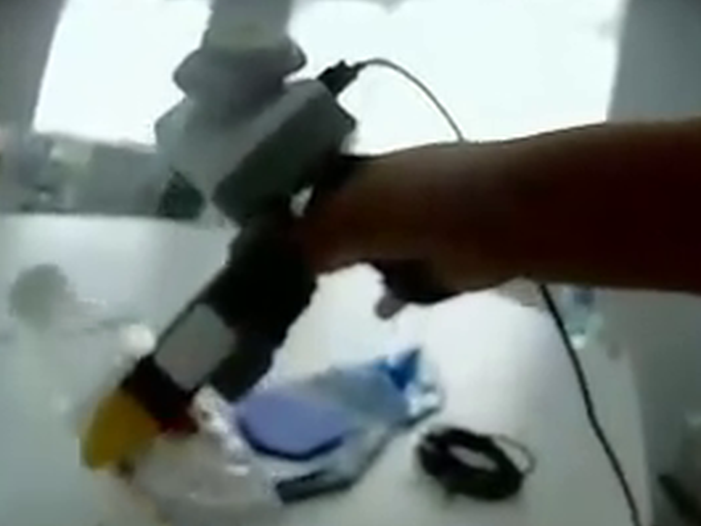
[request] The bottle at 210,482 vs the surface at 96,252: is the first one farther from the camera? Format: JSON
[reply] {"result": false}
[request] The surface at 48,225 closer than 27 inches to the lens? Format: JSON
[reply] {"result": false}
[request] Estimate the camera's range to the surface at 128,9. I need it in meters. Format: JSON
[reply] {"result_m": 3.616}
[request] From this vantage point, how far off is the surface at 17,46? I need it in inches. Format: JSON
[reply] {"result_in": 162.3}
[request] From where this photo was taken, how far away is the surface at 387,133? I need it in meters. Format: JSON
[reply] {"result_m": 2.794}
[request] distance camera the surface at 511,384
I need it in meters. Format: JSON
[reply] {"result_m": 0.828}
